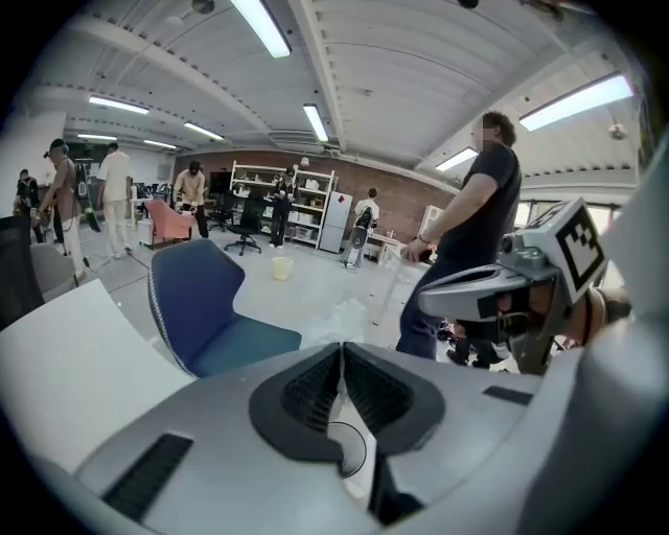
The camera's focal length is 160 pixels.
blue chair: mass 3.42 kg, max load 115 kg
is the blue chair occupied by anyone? No, nobody is sitting in the blue chair.
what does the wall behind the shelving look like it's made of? It looks like brick.
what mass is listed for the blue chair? The blue chair's mass is listed as 3.42 kg.
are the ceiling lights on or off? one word On
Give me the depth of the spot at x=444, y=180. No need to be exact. 3.5m
